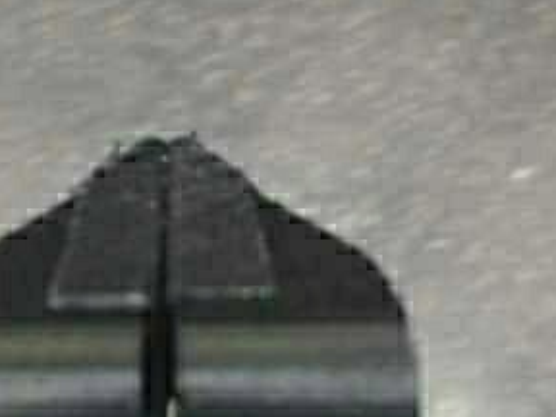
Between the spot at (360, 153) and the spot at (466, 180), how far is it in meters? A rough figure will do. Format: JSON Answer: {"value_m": 0.1}
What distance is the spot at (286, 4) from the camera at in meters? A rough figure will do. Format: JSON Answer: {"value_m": 1.4}
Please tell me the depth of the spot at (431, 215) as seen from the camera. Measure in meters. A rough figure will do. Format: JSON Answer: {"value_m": 1.3}
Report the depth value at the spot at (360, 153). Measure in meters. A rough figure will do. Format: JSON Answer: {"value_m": 1.3}
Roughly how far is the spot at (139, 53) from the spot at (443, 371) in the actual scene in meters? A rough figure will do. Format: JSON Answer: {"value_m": 0.5}
